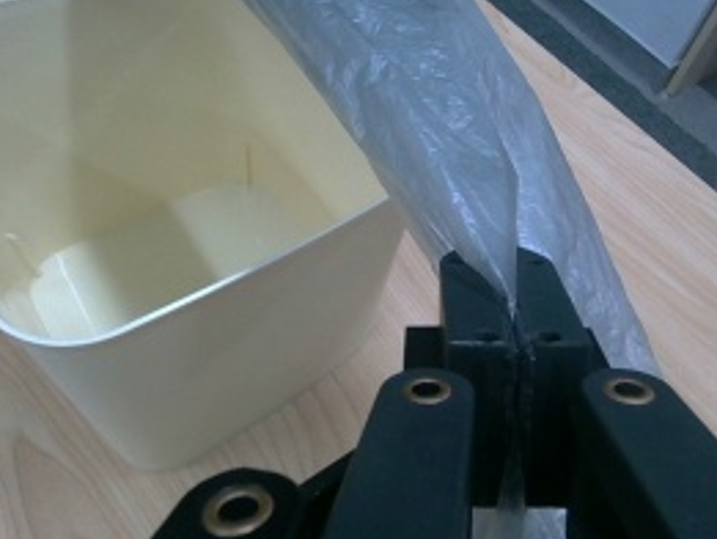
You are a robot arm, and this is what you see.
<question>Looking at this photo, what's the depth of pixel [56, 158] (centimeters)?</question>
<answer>That's 31.2 centimeters.</answer>
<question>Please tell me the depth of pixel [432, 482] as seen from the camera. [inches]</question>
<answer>Estimated at 2.2 inches.</answer>
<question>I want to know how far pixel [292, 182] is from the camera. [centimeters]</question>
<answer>I'd say 37.5 centimeters.</answer>
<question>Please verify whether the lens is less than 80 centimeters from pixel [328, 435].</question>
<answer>Yes</answer>
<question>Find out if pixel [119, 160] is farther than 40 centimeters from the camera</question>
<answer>No</answer>
